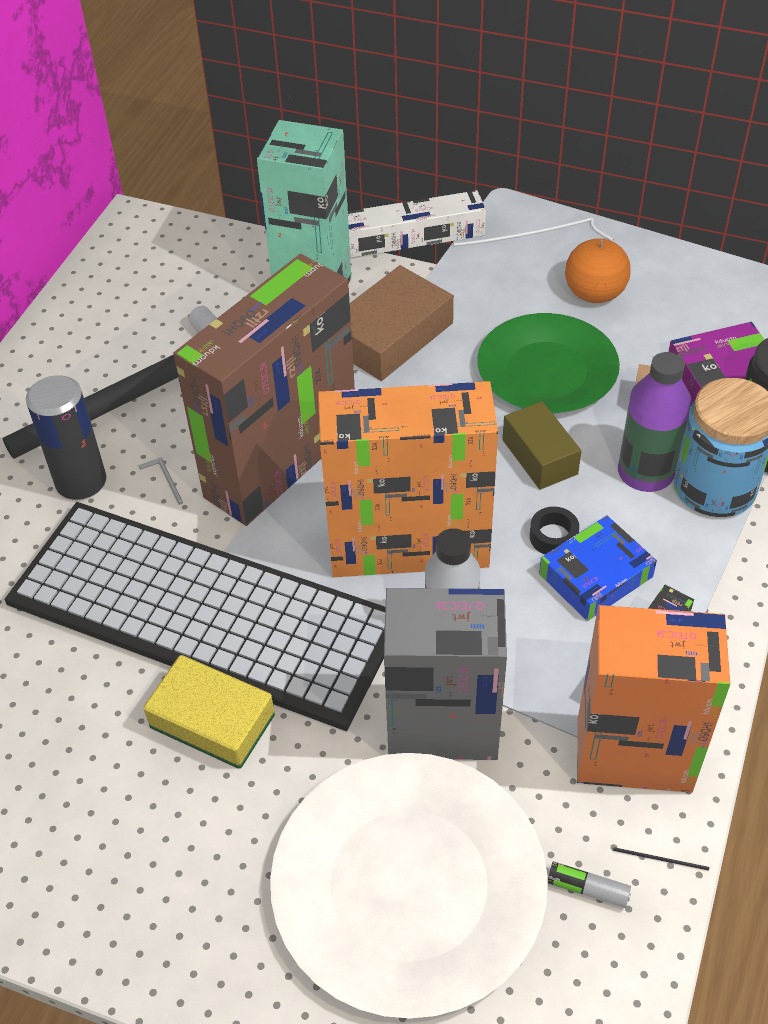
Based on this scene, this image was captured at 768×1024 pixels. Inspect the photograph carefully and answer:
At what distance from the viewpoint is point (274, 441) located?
4.132 ft

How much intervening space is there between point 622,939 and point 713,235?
103.2 centimetres

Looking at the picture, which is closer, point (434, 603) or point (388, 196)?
point (434, 603)

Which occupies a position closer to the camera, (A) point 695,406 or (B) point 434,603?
(B) point 434,603

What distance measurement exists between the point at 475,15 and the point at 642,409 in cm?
65.8

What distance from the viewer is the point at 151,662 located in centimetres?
120.3

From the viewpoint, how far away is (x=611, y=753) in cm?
106.6

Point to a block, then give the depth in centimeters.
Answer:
(541, 445), 130.5 centimeters

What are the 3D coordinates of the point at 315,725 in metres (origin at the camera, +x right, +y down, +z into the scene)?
(-0.061, 0.190, 1.157)

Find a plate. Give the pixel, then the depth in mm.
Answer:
[548,362], 1428 mm

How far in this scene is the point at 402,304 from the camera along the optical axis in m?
1.435

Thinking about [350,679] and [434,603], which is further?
[350,679]

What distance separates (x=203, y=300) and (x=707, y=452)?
2.042 feet

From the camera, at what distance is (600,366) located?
141.2 cm

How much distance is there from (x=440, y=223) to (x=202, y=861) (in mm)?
814

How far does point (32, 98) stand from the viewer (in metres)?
1.415

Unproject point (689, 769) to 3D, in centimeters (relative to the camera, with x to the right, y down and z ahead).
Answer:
(25.3, 21.3, 107.3)

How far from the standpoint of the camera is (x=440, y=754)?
112.3 centimetres

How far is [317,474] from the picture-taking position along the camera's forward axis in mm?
1339
